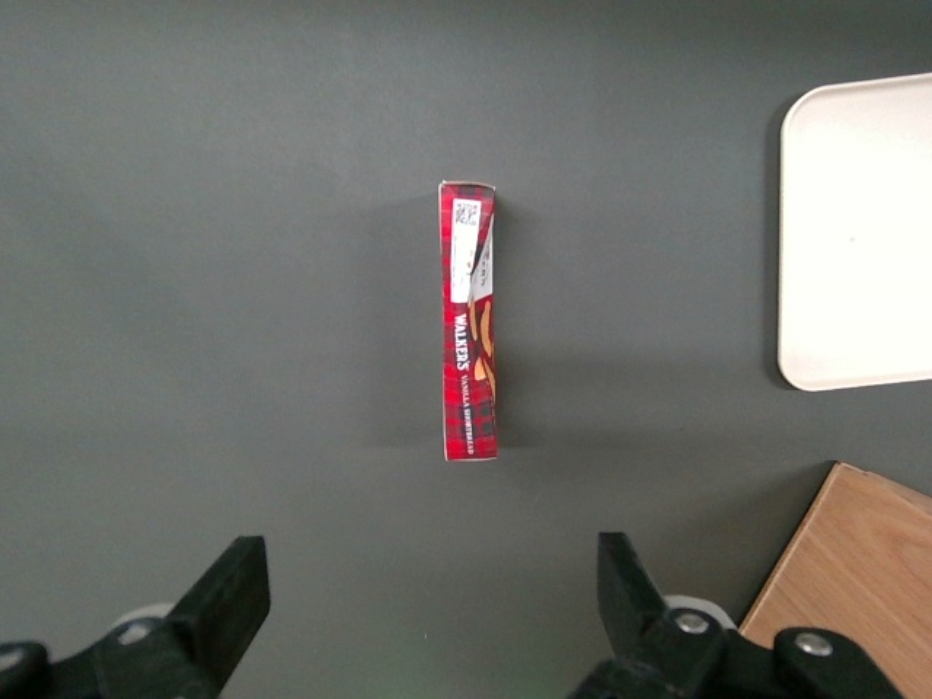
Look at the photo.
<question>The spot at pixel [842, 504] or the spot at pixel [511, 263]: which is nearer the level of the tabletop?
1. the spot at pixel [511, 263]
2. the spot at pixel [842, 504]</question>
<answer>1. the spot at pixel [511, 263]</answer>
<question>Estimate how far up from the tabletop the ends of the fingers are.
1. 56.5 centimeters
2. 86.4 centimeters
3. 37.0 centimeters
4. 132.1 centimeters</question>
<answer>3. 37.0 centimeters</answer>
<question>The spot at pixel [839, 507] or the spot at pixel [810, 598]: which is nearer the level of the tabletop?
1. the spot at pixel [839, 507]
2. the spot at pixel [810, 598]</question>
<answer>1. the spot at pixel [839, 507]</answer>
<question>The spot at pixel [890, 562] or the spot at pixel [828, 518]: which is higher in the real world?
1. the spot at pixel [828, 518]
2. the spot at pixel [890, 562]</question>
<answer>2. the spot at pixel [890, 562]</answer>
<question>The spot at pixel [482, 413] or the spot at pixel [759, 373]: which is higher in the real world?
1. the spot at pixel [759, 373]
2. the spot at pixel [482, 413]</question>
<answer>2. the spot at pixel [482, 413]</answer>
